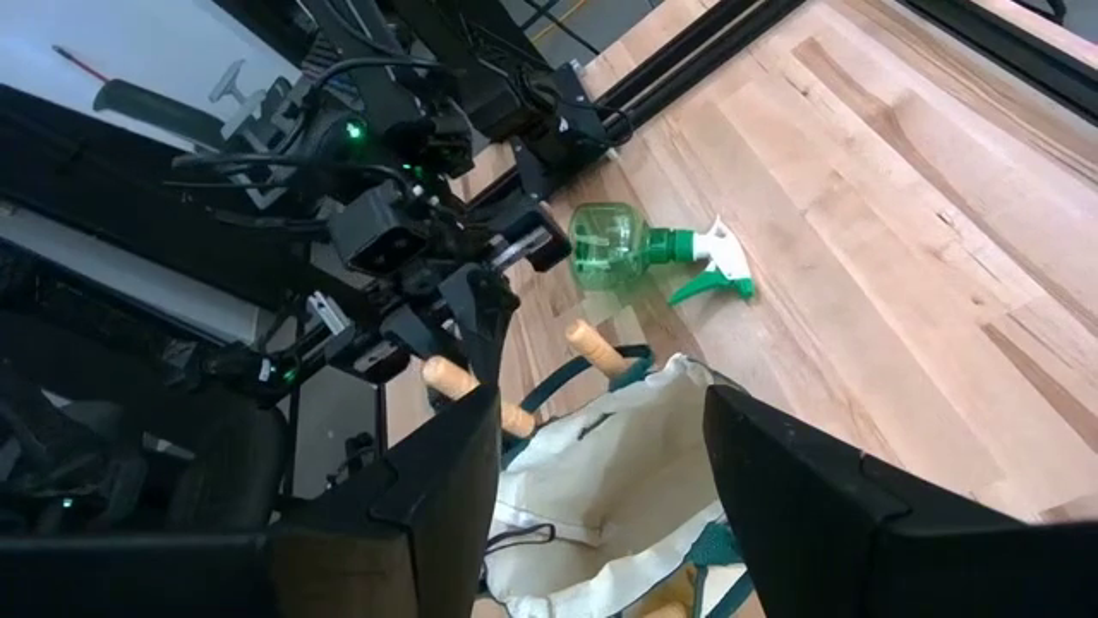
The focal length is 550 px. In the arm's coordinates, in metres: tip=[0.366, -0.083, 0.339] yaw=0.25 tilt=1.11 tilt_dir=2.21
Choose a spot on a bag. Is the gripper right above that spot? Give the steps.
Bag: at (611, 543)
Going straight down, the gripper lands at: (916, 603)
Gap right in the image ~ -0.206 m
Gap up in the image ~ 0.058 m
Image right, in the arm's axes = (cos(yaw), sin(yaw)) = (cos(0.25), sin(0.25)) = (0.969, 0.247)
Image up, in the arm's axes = (-sin(yaw), cos(yaw)) = (-0.247, 0.969)
Move = gap right * image right + gap up * image up = -0.206 * (0.969, 0.247) + 0.058 * (-0.247, 0.969) = (-0.214, 0.005) m
Goal = tip + move = (0.366, -0.083) + (-0.214, 0.005) = (0.152, -0.078) m
Length of the move = sqrt((-0.214)**2 + 0.005**2) = 0.214 m
Lined up (within 0.02 m)? 0.214 >= 0.02, so no
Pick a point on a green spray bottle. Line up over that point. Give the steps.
Green spray bottle: at (623, 246)
Going straight down, the gripper lands at: (916, 603)
Gap right in the image ~ -0.138 m
Gap up in the image ~ 0.305 m
Image right, in the arm's axes = (cos(yaw), sin(yaw)) = (cos(0.25), sin(0.25)) = (0.969, 0.247)
Image up, in the arm's axes = (-sin(yaw), cos(yaw)) = (-0.247, 0.969)
Move = gap right * image right + gap up * image up = -0.138 * (0.969, 0.247) + 0.305 * (-0.247, 0.969) = (-0.209, 0.261) m
Goal = tip + move = (0.366, -0.083) + (-0.209, 0.261) = (0.157, 0.178) m
Length of the move = sqrt((-0.209)**2 + 0.261**2) = 0.334 m
Lined up before moving (within 0.02 m)? 0.334 >= 0.02, so no
